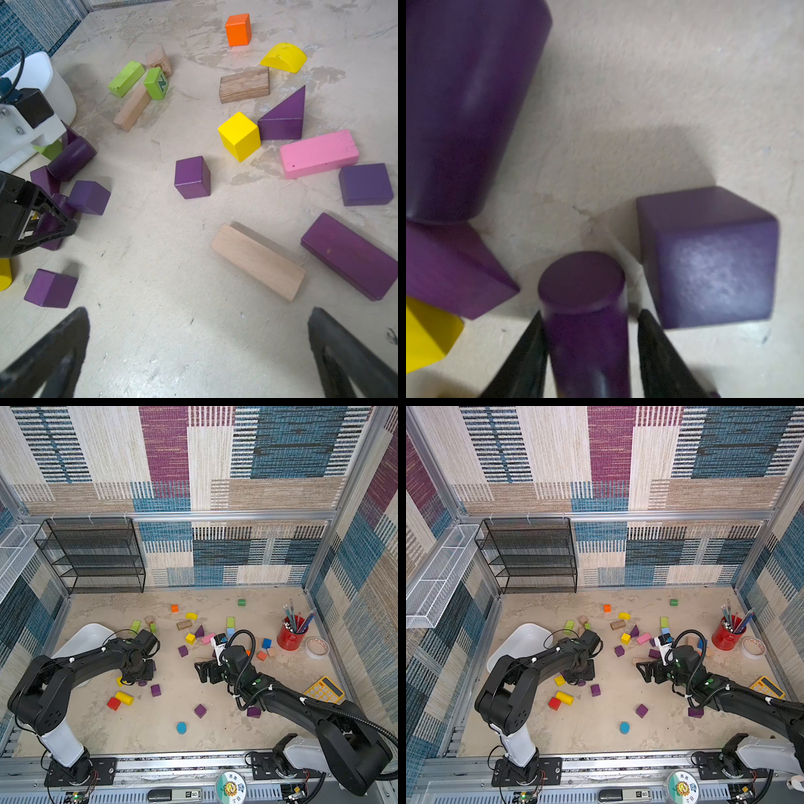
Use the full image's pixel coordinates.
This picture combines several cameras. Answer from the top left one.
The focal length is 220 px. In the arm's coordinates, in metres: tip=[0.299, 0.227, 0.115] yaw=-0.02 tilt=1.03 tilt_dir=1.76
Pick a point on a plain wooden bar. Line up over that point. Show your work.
Plain wooden bar: pixel (258, 262)
Spot straight below the gripper: (240, 331)
Gap right in the image ≈ 0.020 m
Gap up in the image ≈ 0.045 m
Image right, in the arm's axes = (cos(yaw), sin(yaw)) = (cos(-0.02), sin(-0.02)) = (1.000, -0.020)
Image up, in the arm's axes = (-sin(yaw), cos(yaw)) = (0.020, 1.000)
Move = gap right × image right + gap up × image up = 0.020 × (1.000, -0.020) + 0.045 × (0.020, 1.000) = (0.021, 0.045) m
Target = tip + move = (0.299, 0.227) + (0.021, 0.045) = (0.320, 0.272) m
Distance to move = √(0.021² + 0.045²) = 0.050 m
Lined up already (within 0.02 m)? 0.050 ≥ 0.02, so no
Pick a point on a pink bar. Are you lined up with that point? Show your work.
Pink bar: pixel (318, 153)
Spot straight below the gripper: (240, 331)
Gap right in the image ≈ 0.084 m
Gap up in the image ≈ 0.132 m
Image right, in the arm's axes = (cos(yaw), sin(yaw)) = (cos(-0.02), sin(-0.02)) = (1.000, -0.020)
Image up, in the arm's axes = (-sin(yaw), cos(yaw)) = (0.020, 1.000)
Move = gap right × image right + gap up × image up = 0.084 × (1.000, -0.020) + 0.132 × (0.020, 1.000) = (0.087, 0.130) m
Target = tip + move = (0.299, 0.227) + (0.087, 0.130) = (0.386, 0.357) m
Distance to move = √(0.087² + 0.130²) = 0.156 m
Lined up (within 0.02 m)? 0.156 ≥ 0.02, so no
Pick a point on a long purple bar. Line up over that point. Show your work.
Long purple bar: pixel (351, 257)
Spot straight below the gripper: (240, 331)
Gap right in the image ≈ 0.086 m
Gap up in the image ≈ 0.044 m
Image right, in the arm's axes = (cos(yaw), sin(yaw)) = (cos(-0.02), sin(-0.02)) = (1.000, -0.020)
Image up, in the arm's axes = (-sin(yaw), cos(yaw)) = (0.020, 1.000)
Move = gap right × image right + gap up × image up = 0.086 × (1.000, -0.020) + 0.044 × (0.020, 1.000) = (0.087, 0.042) m
Target = tip + move = (0.299, 0.227) + (0.087, 0.042) = (0.386, 0.269) m
Distance to move = √(0.087² + 0.042²) = 0.097 m
Lined up already (within 0.02 m)? 0.097 ≥ 0.02, so no
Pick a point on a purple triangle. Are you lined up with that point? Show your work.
Purple triangle: pixel (284, 116)
Spot straight below the gripper: (240, 331)
Gap right in the image ≈ 0.062 m
Gap up in the image ≈ 0.168 m
Image right, in the arm's axes = (cos(yaw), sin(yaw)) = (cos(-0.02), sin(-0.02)) = (1.000, -0.020)
Image up, in the arm's axes = (-sin(yaw), cos(yaw)) = (0.020, 1.000)
Move = gap right × image right + gap up × image up = 0.062 × (1.000, -0.020) + 0.168 × (0.020, 1.000) = (0.065, 0.167) m
Target = tip + move = (0.299, 0.227) + (0.065, 0.167) = (0.364, 0.394) m
Distance to move = √(0.065² + 0.167²) = 0.179 m
Lined up (within 0.02 m)? 0.179 ≥ 0.02, so no
